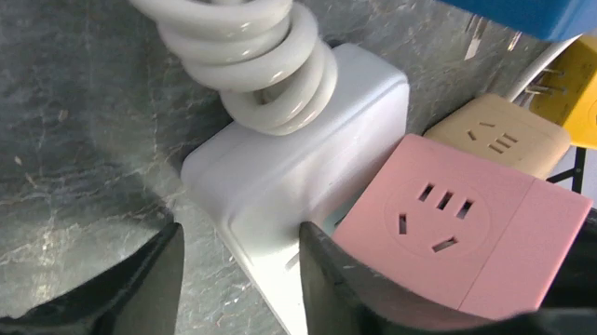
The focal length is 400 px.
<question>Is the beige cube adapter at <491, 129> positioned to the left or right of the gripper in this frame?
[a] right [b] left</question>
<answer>a</answer>
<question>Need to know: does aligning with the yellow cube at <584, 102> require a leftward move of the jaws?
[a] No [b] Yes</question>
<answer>a</answer>
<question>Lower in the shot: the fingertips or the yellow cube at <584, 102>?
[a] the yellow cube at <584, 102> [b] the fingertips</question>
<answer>b</answer>
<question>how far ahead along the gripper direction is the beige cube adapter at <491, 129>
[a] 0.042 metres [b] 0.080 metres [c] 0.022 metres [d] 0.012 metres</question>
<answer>b</answer>
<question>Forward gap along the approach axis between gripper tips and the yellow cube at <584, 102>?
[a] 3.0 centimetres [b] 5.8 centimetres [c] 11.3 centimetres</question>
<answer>c</answer>
